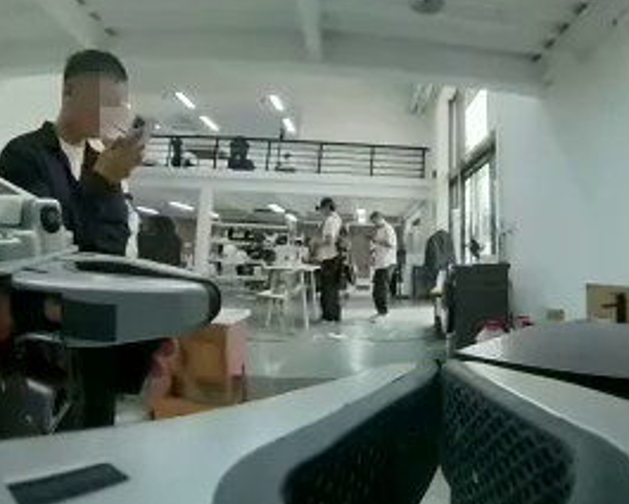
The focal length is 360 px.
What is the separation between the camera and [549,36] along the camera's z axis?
6.589 feet

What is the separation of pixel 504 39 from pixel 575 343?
2.706 metres

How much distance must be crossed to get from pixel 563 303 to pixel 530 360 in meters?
2.472

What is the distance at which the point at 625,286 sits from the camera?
5.145ft

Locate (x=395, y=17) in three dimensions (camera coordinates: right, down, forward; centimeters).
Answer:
(49.0, -169.3, 222.4)

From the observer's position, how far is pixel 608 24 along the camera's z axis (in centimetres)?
142.3

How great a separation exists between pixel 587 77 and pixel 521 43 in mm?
674

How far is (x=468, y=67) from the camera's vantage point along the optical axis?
245.3 cm

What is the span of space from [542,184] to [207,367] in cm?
292.7

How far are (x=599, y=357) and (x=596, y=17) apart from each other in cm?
241.4

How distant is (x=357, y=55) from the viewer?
2.567 m

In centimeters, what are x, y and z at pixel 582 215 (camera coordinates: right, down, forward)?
(182.7, -20.6, 199.6)

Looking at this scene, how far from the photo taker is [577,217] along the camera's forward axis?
2066mm

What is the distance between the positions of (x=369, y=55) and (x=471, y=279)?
79.62 inches

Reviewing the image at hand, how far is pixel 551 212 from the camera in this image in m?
2.432

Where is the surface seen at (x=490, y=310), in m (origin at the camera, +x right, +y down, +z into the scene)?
(1.410, 0.528, 2.730)

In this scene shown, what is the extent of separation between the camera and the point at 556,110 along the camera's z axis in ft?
7.357

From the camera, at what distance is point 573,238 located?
2.140 meters
